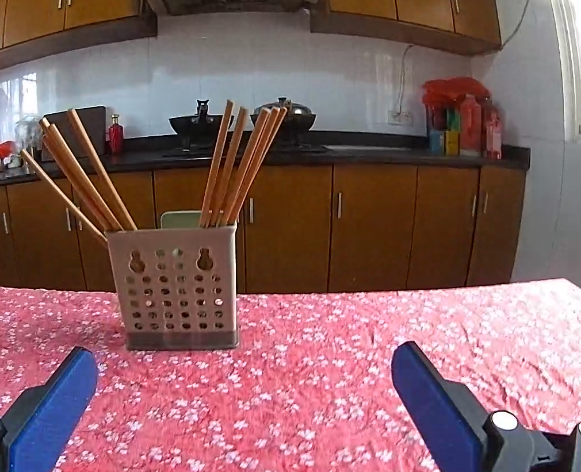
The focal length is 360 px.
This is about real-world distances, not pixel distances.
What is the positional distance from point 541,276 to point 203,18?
7.677 feet

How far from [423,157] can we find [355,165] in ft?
1.145

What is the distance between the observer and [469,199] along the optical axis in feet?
5.348

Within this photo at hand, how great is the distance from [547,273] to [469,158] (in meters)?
0.742

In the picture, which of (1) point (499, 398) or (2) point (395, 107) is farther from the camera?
(2) point (395, 107)

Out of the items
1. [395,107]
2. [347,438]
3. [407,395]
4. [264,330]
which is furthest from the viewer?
[395,107]

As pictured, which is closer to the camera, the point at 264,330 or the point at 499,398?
the point at 499,398

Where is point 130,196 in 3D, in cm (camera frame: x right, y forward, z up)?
(-66.7, 137.8, 16.9)

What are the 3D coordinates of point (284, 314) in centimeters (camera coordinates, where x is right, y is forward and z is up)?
(-0.7, 45.6, -10.2)

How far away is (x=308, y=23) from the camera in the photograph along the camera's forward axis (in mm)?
1811

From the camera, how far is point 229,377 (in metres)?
0.328

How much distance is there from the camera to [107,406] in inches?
10.43

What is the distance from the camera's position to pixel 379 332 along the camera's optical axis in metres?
0.423

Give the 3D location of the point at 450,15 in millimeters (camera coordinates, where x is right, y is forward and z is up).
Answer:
(930, 1557, 1215)

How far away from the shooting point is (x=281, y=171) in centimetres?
145.5

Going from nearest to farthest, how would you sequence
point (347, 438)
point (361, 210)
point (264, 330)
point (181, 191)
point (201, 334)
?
point (347, 438)
point (201, 334)
point (264, 330)
point (181, 191)
point (361, 210)

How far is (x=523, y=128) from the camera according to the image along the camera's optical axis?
1637 mm

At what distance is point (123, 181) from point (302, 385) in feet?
4.281

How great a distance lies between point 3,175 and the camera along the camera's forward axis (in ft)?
4.318

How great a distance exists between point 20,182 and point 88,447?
1.545m

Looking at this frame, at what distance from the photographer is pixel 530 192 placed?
1639 mm

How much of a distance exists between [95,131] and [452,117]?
2083mm

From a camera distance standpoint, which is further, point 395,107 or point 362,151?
point 395,107
